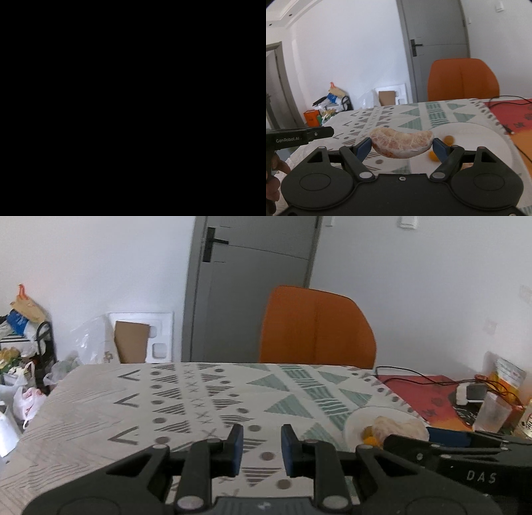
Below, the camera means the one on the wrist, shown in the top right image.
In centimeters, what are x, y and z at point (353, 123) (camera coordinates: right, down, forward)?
(-18.9, 5.1, 45.0)

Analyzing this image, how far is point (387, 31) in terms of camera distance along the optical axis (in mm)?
1397

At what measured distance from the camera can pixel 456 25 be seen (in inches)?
48.90

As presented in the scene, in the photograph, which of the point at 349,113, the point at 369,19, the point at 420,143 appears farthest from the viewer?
the point at 369,19

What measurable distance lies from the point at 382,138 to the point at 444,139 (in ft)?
0.57

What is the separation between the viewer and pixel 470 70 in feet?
2.18

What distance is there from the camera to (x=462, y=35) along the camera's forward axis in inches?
50.71

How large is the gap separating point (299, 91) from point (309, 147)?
247.3cm

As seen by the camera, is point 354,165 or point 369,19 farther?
point 369,19

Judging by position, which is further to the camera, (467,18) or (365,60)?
(365,60)

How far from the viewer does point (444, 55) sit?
1.45 m

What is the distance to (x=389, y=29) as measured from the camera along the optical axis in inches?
54.39

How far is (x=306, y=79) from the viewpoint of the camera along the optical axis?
1811 millimetres

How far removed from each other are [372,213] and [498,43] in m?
1.24

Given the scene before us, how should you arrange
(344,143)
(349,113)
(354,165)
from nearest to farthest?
(354,165) < (344,143) < (349,113)

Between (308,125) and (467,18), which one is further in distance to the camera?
(308,125)

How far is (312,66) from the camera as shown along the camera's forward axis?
1.70 m

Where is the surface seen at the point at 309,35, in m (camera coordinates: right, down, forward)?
(-1.683, -1.343, 1.440)

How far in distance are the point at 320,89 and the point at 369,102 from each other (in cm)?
109.2

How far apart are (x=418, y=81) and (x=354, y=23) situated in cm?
126.7

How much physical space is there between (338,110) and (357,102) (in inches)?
13.20

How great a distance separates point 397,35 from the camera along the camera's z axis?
1.41 m

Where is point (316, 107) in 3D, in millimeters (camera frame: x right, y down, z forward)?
(-1579, -46, 1885)
